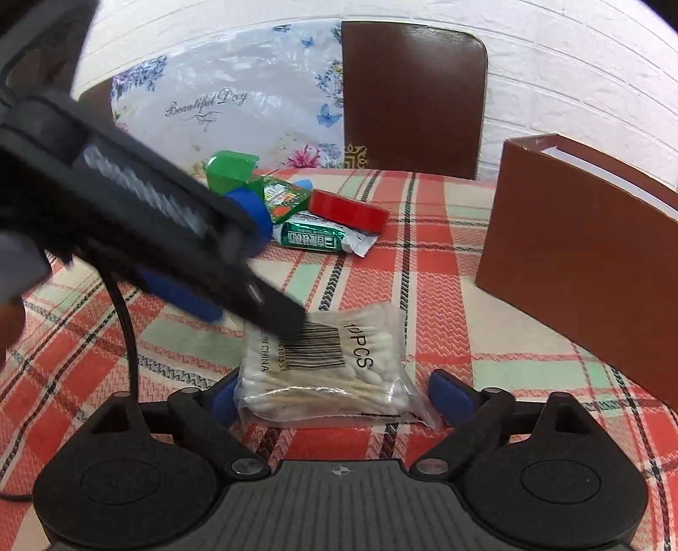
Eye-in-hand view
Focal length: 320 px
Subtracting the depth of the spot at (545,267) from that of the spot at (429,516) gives -12.0cm.
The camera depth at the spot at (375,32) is 31.9cm.
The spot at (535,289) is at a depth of 17.4cm.
